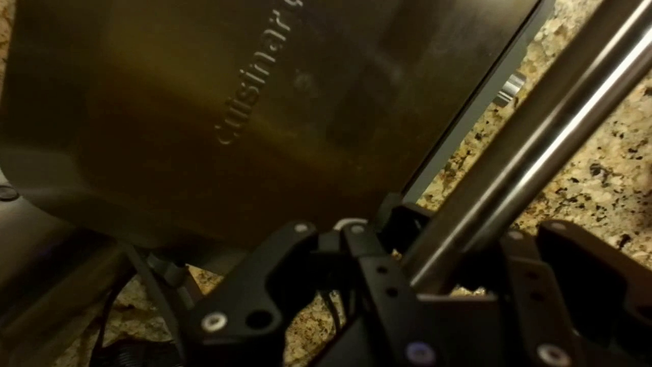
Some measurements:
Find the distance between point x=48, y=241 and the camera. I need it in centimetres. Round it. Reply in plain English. About 31cm from the camera.
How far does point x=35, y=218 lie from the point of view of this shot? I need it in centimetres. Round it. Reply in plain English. 31cm.
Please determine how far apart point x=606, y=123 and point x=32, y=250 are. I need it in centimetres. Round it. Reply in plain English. Just about 51cm.
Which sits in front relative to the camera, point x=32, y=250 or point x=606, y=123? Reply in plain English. Closer: point x=32, y=250
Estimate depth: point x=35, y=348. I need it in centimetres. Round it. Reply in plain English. About 33cm.
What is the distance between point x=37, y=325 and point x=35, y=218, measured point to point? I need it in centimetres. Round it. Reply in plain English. About 9cm.
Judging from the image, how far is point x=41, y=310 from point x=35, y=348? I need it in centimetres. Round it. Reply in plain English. Just about 5cm.
